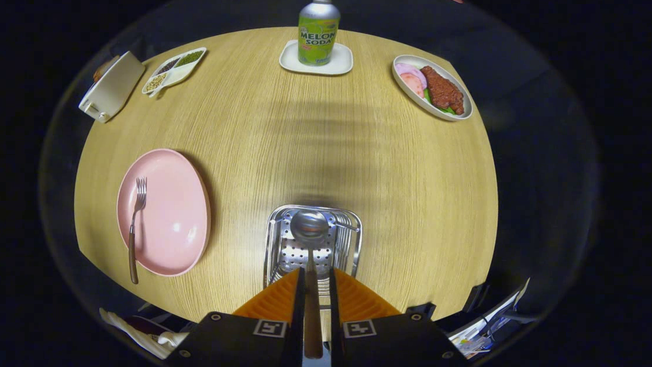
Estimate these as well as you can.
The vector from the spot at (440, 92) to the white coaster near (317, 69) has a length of 23.1 centimetres.
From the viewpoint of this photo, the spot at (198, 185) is 21.5 centimetres away.
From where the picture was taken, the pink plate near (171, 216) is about 20.7 centimetres away.
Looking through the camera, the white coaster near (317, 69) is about 27.8 centimetres away.
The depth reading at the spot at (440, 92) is 27.5 centimetres.
